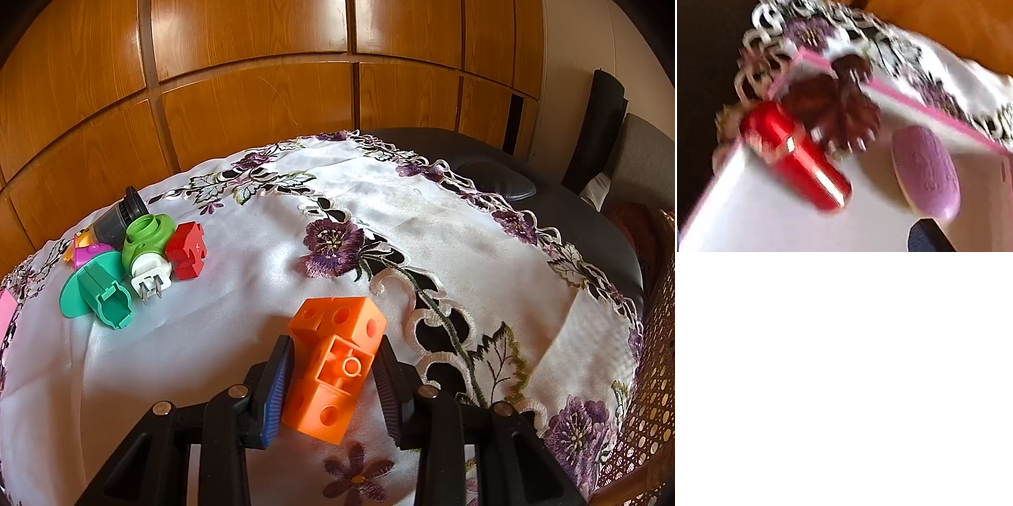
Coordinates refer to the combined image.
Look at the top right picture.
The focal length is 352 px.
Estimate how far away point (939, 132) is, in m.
0.252
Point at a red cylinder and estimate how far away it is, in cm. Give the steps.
Pixel: (796, 159)
Edge pixels: (749, 110), (842, 207)
Span in pixels = sqrt((842 - 749)^2 + (207 - 110)^2) = 134 px
True span: about 7.2 cm
Depth = focal length * true span / span in pixels = 352 * 7.2 / 134 = 18.9 cm
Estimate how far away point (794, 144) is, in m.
0.173
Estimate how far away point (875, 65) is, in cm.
30.3
